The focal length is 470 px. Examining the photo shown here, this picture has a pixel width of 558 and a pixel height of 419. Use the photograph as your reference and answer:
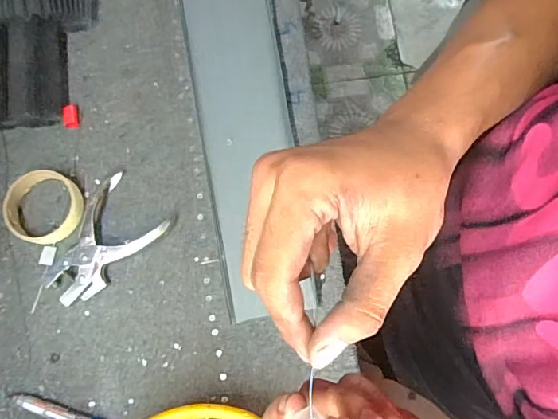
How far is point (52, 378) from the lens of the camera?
52.0 centimetres

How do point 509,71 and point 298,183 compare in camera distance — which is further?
point 509,71

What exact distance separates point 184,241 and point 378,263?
372 millimetres

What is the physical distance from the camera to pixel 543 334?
0.910 feet

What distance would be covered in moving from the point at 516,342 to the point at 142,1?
23.56 inches

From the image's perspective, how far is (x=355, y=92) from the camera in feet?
5.122

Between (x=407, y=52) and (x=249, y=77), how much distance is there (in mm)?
1162

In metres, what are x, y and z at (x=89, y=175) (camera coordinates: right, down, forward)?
(-0.234, -0.042, 0.575)

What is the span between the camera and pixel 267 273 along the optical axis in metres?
0.207

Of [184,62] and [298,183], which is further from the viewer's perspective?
[184,62]

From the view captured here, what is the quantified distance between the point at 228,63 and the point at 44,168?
26.6cm

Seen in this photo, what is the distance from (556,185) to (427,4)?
1.545 metres

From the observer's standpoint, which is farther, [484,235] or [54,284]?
[54,284]

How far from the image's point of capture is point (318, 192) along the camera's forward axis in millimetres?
206

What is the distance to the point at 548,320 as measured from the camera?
0.272m

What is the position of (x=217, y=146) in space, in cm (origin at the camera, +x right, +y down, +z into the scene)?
(-7.3, -7.5, 55.2)

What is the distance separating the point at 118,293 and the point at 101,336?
0.051 metres

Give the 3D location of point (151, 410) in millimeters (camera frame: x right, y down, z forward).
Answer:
(-140, 221, 514)

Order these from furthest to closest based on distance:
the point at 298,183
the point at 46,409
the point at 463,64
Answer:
the point at 46,409, the point at 463,64, the point at 298,183

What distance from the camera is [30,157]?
23.08 inches

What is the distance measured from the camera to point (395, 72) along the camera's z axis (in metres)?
1.574

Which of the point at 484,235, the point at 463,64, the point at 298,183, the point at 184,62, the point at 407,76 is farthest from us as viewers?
the point at 407,76

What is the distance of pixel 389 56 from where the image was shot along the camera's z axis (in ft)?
5.197
